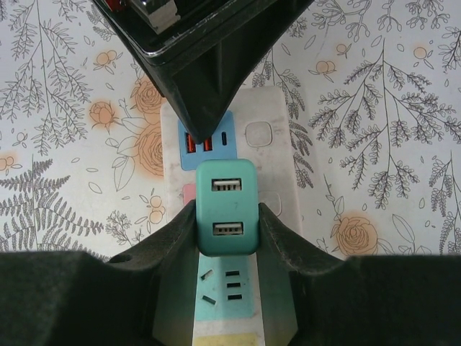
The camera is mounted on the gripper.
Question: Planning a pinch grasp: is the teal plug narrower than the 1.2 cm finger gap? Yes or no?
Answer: no

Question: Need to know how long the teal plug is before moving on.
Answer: roughly 3.9 cm

